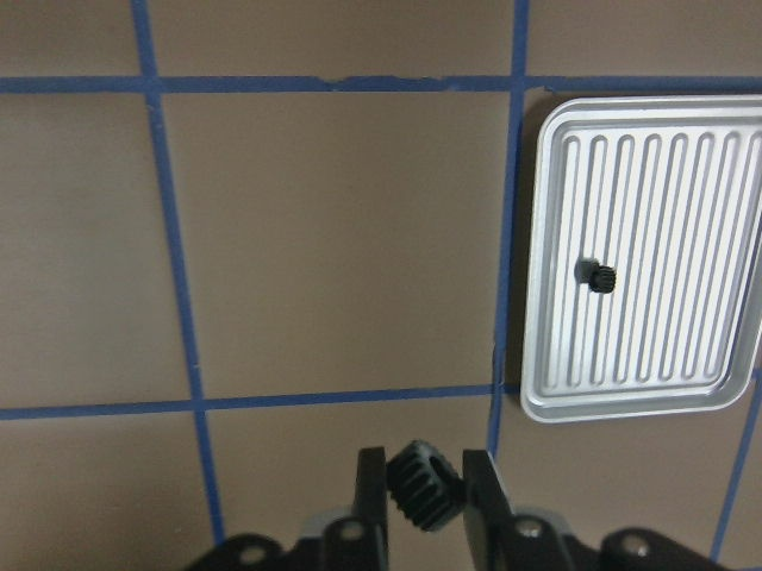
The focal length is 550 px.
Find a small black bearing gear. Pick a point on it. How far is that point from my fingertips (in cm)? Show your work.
Where the fingertips would meet: pixel (424, 484), depth ~ 16.0 cm
Small black bearing gear: pixel (423, 485), depth ~ 14.6 cm
Forward = object depth - fingertip depth = 14.6 - 16.0 = -1.4 cm
Right of the fingertips ~ -0.1 cm
Down from the fingertips ~ -0.5 cm
Straight-line distance = sqrt(forward**2 + right**2 + down**2) = sqrt((-1.4)**2 + (-0.1)**2 + (-0.5)**2) = 1.5 cm
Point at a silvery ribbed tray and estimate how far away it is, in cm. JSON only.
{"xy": [667, 394], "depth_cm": 47.7}
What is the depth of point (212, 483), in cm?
46.9
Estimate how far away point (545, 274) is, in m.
0.42
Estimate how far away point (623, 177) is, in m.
0.40
